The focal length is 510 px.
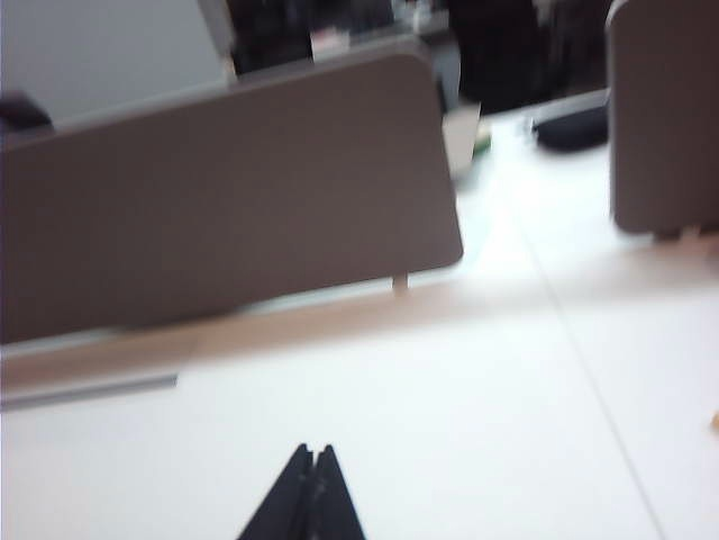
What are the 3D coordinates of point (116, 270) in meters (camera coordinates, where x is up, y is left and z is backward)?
(-0.003, 0.366, -0.753)

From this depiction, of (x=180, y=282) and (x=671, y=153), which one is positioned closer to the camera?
(x=671, y=153)

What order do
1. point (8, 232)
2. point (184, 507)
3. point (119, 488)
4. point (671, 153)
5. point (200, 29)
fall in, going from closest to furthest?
point (184, 507), point (119, 488), point (671, 153), point (8, 232), point (200, 29)

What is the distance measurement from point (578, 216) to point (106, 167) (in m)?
0.713

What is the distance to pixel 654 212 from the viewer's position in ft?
2.278

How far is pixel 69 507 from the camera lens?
0.580 metres

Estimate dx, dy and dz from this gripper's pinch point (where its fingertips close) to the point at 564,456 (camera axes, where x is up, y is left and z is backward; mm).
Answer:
(-140, -196, -388)

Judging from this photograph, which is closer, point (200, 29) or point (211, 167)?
point (211, 167)

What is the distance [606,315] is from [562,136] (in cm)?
55.8

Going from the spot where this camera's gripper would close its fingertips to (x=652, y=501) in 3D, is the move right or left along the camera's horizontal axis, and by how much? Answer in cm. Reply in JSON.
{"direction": "right", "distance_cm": 24.8}

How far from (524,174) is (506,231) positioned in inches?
9.05

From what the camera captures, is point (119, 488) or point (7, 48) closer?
point (119, 488)

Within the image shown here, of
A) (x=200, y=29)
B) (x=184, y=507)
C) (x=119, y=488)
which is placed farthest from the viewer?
(x=200, y=29)

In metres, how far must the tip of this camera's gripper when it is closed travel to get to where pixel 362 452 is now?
0.476

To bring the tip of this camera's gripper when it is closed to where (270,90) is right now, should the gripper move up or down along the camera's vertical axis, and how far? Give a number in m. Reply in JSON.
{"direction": "up", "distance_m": 0.247}

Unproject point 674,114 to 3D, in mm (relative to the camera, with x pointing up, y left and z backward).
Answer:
(186, -374, -621)

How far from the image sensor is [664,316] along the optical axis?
0.608 meters

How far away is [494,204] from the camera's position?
0.965m

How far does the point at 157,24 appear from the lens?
3085mm

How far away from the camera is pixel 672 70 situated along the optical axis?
59.4cm

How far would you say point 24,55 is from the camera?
314.4 cm

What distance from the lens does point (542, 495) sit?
1.497 feet

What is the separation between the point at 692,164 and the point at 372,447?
1.745 feet

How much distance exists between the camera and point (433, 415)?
1.852 feet

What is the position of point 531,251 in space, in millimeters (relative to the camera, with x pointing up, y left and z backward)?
(26, -259, -797)

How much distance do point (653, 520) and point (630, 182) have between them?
0.425m

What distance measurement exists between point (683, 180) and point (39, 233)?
873 mm
